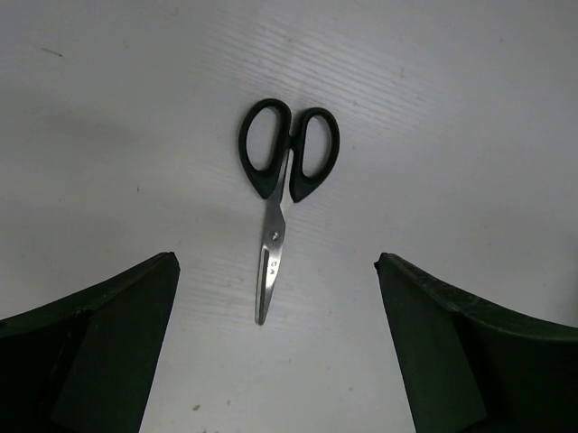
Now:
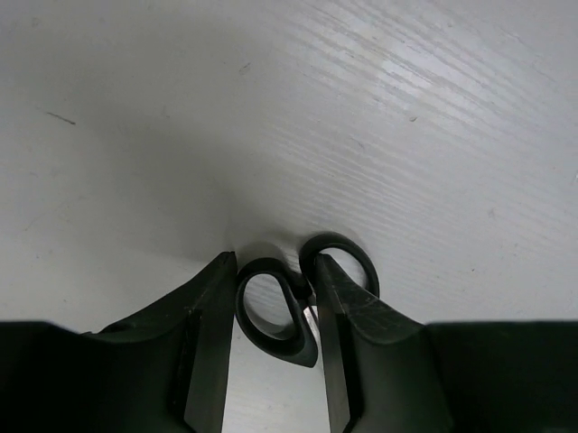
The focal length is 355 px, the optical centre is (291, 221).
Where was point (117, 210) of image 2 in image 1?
[97, 119]
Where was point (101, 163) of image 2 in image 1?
[83, 83]
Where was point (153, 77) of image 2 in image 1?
[115, 19]
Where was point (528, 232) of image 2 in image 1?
[382, 115]
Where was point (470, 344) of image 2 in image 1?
on the gripper
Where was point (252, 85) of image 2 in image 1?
[182, 22]
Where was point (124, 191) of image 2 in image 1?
[101, 104]
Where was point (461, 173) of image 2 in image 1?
[328, 75]
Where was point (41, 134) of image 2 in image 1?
[39, 64]
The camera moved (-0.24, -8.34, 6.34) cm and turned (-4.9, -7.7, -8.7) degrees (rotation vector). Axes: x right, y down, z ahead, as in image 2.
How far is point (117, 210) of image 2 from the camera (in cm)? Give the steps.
Same point in image 1: (97, 119)
Lens distortion: small
With the camera's turn undone = (97, 119) rotated by (4.9, 7.7, 8.7) degrees = (169, 68)
Parallax in y = 68 − 210 = -142 px
Pixels from centre = 68 − 221 = -153 px
Depth = (focal length × move down − pixels from centre × move ahead) / parallax = (355 × (-8.34) − (-153) × 6.34) / (-142) = (-2960.7 − (-970.02)) / (-142) = -1990.68 / (-142) = 14.0 cm
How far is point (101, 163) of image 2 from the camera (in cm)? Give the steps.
Same point in image 1: (83, 83)
Lens distortion: small
With the camera's turn undone = (83, 83) rotated by (4.9, 7.7, 8.7) degrees = (160, 31)
Parallax in y = 31 − 163 = -132 px
Pixels from centre = 31 − 221 = -190 px
Depth = (focal length × move down − pixels from centre × move ahead) / parallax = (355 × (-8.34) − (-190) × 6.34) / (-132) = (-2960.7 − (-1204.6)) / (-132) = -1756.1 / (-132) = 13.3 cm
